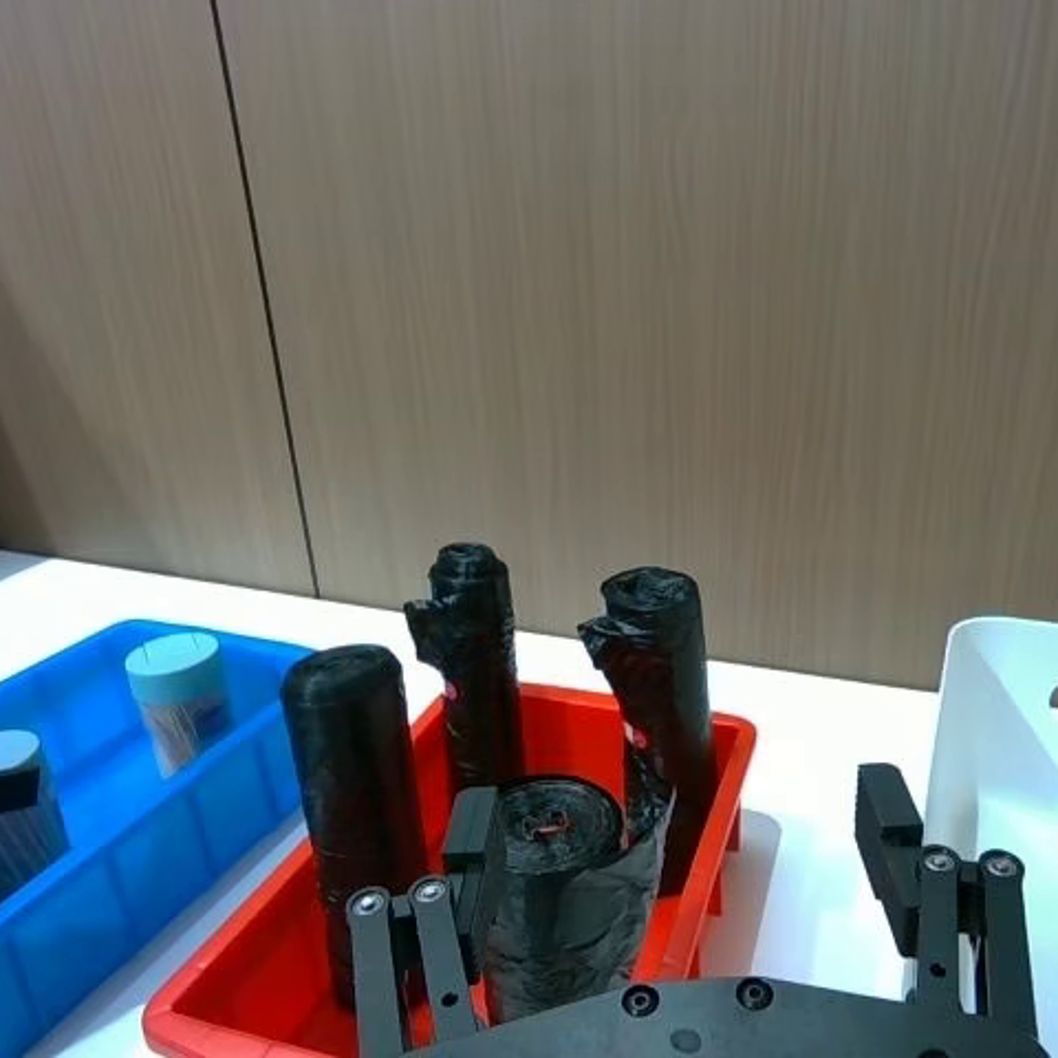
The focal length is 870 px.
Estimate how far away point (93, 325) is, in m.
0.722
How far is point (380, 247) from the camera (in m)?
0.624
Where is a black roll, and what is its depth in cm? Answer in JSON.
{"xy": [342, 695], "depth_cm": 31.7}
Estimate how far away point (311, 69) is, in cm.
59.0
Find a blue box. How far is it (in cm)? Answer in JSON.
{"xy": [157, 838], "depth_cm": 40.3}
